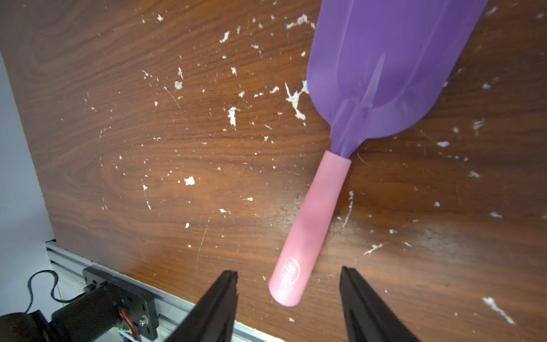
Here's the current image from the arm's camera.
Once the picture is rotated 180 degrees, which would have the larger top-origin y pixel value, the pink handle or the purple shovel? The purple shovel.
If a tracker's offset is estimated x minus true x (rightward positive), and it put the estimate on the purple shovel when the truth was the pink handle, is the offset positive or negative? Positive.
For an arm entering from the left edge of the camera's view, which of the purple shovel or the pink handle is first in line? The pink handle.
